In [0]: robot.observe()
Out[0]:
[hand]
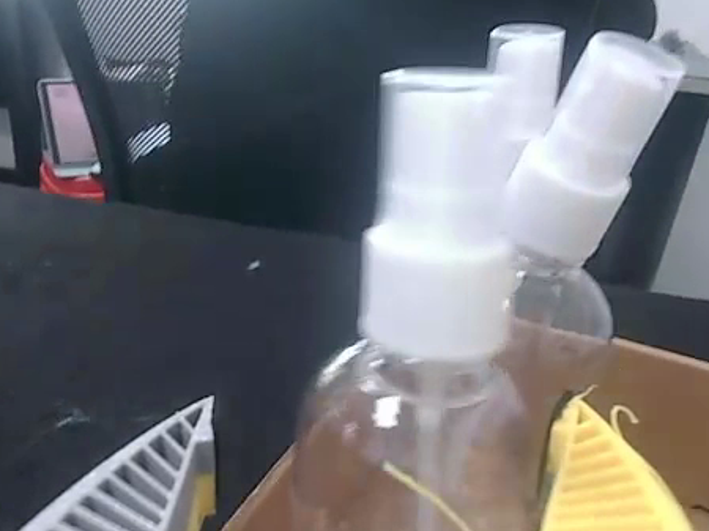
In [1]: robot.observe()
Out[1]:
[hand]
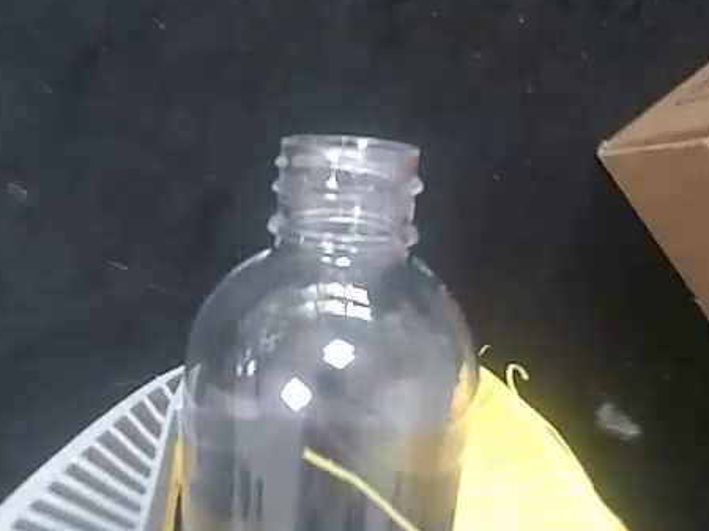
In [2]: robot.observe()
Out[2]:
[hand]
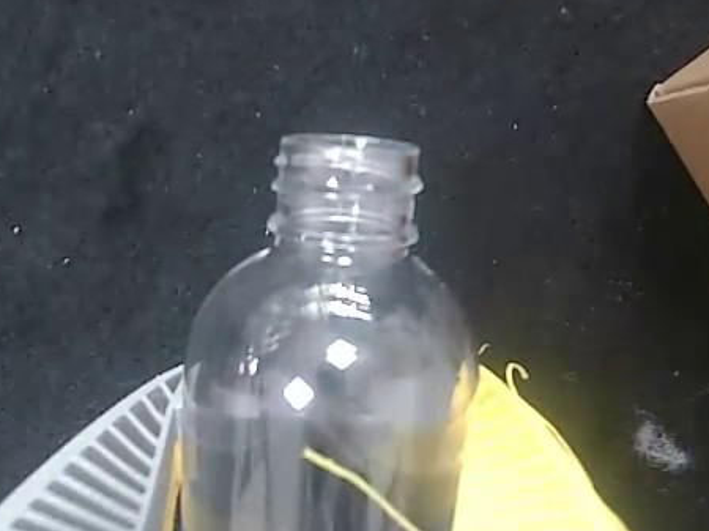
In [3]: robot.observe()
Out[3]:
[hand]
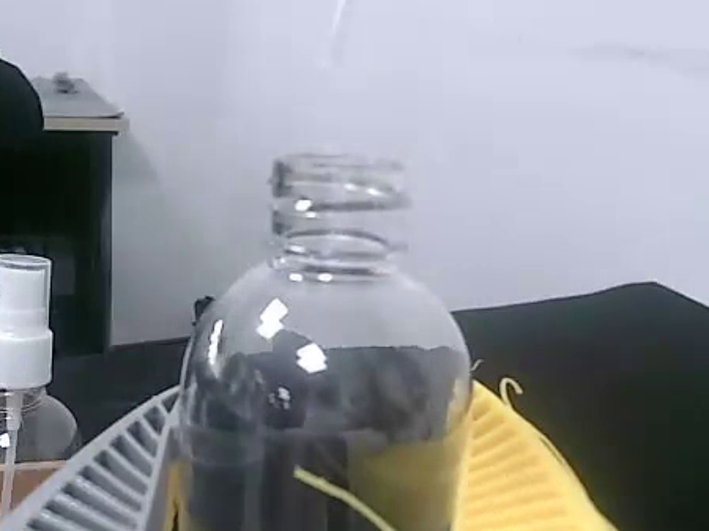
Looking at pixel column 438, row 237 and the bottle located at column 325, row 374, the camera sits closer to the bottle located at column 325, row 374.
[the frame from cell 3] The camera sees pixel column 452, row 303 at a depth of 100.2 cm.
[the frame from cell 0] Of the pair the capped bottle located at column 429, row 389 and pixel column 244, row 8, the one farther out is pixel column 244, row 8.
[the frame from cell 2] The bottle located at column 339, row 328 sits 9.9 cm from the camera.
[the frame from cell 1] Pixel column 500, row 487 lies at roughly 10.0 cm from the camera.
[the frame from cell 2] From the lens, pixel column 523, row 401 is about 15.7 cm away.
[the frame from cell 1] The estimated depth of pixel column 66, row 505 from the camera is 9.0 cm.
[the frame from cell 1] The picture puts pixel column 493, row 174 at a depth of 19.5 cm.
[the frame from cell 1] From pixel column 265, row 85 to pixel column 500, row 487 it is 12.5 cm.
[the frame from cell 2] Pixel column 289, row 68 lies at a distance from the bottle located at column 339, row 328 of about 6.7 cm.
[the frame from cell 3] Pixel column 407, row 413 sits 9.8 cm from the camera.
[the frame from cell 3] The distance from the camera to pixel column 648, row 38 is 72.5 cm.
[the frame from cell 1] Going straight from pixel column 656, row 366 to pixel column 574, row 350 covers 2.3 cm.
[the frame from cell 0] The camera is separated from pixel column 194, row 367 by 29.9 cm.
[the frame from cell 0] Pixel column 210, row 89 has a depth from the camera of 54.3 cm.
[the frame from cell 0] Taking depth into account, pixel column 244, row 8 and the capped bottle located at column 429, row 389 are 44.7 cm apart.
